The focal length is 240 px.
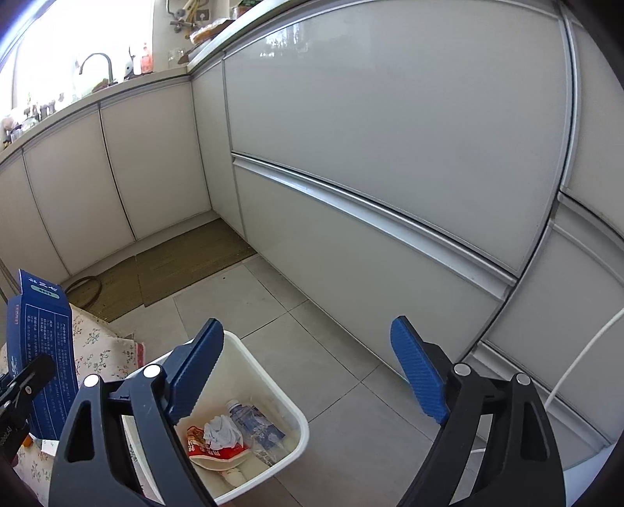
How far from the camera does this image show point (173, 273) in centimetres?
83.9

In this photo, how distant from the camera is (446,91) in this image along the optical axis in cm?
17.1

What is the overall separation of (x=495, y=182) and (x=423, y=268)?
151mm

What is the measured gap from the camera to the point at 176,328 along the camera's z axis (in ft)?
2.10

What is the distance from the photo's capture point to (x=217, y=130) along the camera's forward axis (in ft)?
2.19

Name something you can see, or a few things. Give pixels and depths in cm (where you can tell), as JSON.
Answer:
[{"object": "red-and-white wrapper", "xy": [212, 448], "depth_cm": 33.0}, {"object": "white bin", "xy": [273, 394], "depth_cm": 26.7}, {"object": "clear plastic bottle", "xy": [257, 425]}, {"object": "brown mat", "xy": [183, 265], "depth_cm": 88.1}, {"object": "crumpled tissue", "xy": [222, 429], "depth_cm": 34.1}]

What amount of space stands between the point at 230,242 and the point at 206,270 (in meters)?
0.18

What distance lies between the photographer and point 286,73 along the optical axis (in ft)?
1.09

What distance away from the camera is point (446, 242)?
249mm

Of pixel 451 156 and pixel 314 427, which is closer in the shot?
pixel 451 156

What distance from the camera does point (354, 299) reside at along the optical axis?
45.7 centimetres

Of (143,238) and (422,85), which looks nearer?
(422,85)

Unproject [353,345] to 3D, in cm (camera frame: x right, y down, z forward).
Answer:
(12.2, 23.2, 60.0)

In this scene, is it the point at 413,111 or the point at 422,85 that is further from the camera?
the point at 413,111

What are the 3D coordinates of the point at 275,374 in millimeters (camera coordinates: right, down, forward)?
(-78, 287, 540)

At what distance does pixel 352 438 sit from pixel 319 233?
0.45 meters

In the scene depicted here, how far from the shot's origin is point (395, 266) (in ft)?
1.10

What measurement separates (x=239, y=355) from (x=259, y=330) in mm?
331
